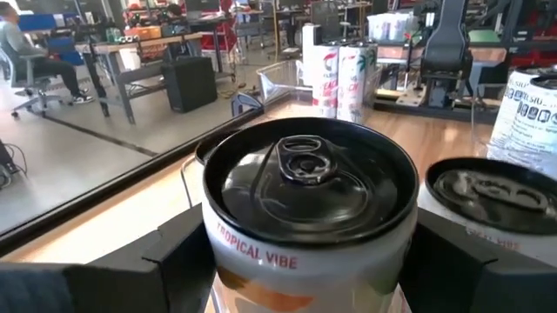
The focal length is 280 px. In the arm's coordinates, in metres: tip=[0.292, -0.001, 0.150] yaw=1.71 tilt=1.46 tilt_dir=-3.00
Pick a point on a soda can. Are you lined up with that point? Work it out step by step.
Soda can: at (306, 177)
Spot straight below the gripper: (306, 208)
Gap right in the image ≈ -0.002 m
Gap up in the image ≈ -0.022 m, after correcting for the viewing angle (in raw pixels, the point is above the landing spot)
Image right, in the arm's axes = (cos(yaw), sin(yaw)) = (cos(1.71), sin(1.71)) = (-0.139, 0.990)
Image up, in the arm's axes = (-sin(yaw), cos(yaw)) = (-0.990, -0.139)
Move = gap right * image right + gap up * image up = -0.002 * (-0.139, 0.990) + (-0.022) * (-0.990, -0.139) = (0.022, 0.001) m
Goal = tip + move = (0.292, -0.001) + (0.022, 0.001) = (0.314, 0.000) m
Distance to move = sqrt(0.022^2 + 0.001^2) = 0.022 m
Lined up (within 0.02 m)? 0.022 >= 0.02, so no
